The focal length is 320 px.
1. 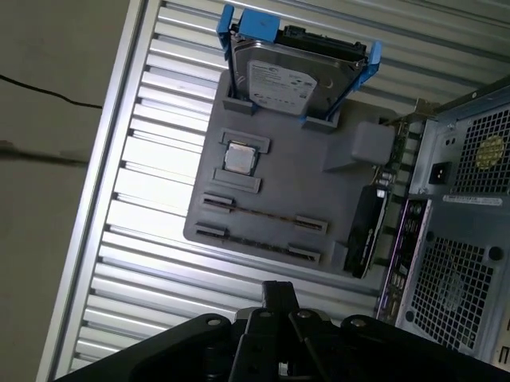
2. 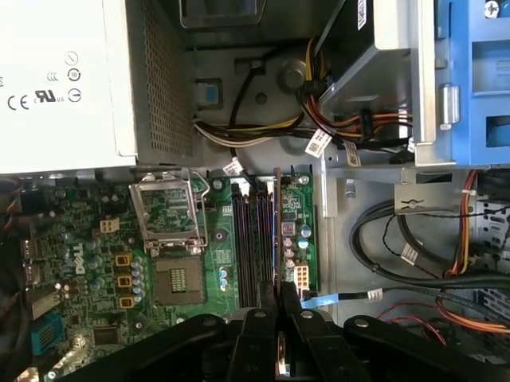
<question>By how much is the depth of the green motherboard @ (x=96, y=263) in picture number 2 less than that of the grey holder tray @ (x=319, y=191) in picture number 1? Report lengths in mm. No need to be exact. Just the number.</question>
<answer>102</answer>
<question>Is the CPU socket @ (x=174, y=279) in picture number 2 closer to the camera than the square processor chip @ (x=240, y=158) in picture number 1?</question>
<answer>Yes</answer>
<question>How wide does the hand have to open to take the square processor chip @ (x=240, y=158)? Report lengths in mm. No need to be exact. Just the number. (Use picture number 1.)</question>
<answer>35</answer>
